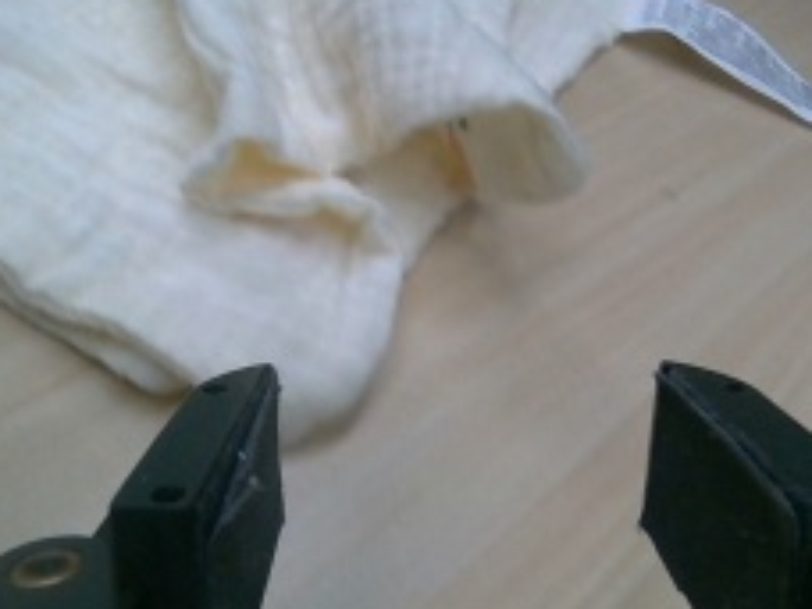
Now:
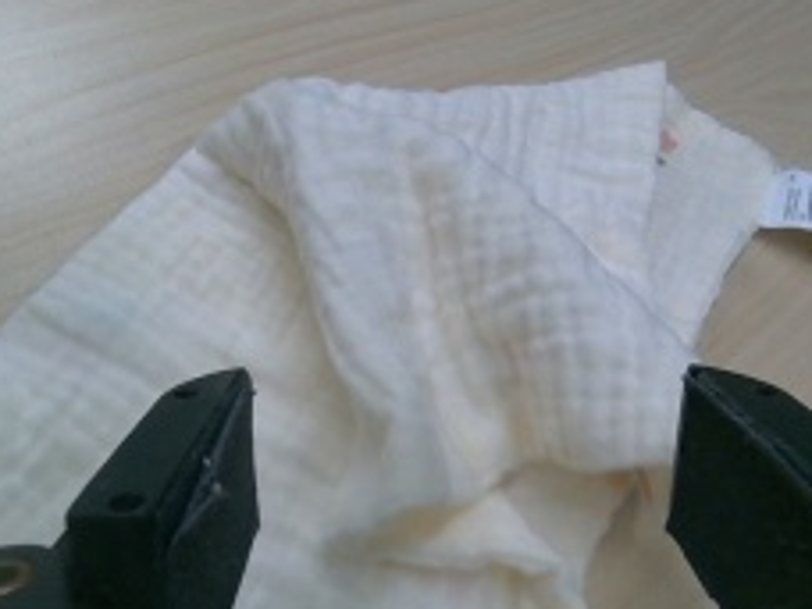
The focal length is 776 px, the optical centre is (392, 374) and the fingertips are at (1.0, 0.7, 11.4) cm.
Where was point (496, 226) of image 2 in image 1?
out of view
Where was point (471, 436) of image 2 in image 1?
[315, 126]
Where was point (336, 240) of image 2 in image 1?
out of view
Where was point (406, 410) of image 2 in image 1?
[242, 68]
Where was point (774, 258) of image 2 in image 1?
[634, 59]
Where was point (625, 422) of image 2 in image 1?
[426, 84]
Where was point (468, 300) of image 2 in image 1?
[315, 21]
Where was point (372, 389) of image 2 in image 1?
[215, 56]
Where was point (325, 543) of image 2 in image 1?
[185, 198]
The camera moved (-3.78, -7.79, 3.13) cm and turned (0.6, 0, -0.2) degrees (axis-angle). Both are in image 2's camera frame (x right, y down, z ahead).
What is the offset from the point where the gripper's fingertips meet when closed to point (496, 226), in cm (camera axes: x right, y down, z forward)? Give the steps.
Same point in image 1: out of view, so can't triangulate
Depth ≈ 18.0 cm
Right of the camera = (x - centre x) × depth / focal length = (496 - 392) × 18.0 / 776 = 2.4 cm
Down from the camera = (y - centre y) × depth / focal length = (226 - 374) × 18.0 / 776 = -3.4 cm
Offset = (right, down, depth) - fingertips = (2.4, -3.4, 18.0) - (1.0, 0.7, 11.4) = (1.4, -4.1, 6.6) cm
Between the fingers? no
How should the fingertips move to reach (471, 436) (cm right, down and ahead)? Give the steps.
Same point in image 1: (315, 126)
Lens distortion: small
With the camera's turn undone = (315, 126) rotated by (-0.6, 0, 0.2) degrees = (316, 135)
Parallax in y = 135 - 436 = -301 px
Pixels from centre = 135 - 374 = -239 px
Depth = (focal length × move down - pixels from centre × move ahead) / parallax = (776 × (-7.79) - (-239) × 3.13) / (-301) = (-6045.04 - (-748.07)) / (-301) = -5296.97 / (-301) = 17.6 cm
Right of the camera = (x - centre x) × depth / focal length = (471 - 392) × 17.6 / 776 = 1.8 cm
Down from the camera = (y - centre y) × depth / focal length = (436 - 374) × 17.6 / 776 = 1.4 cm
Offset = (right, down, depth) - fingertips = (1.8, 1.4, 17.6) - (1.0, 0.7, 11.4) = (0.8, 0.7, 6.2) cm
Between the fingers? no
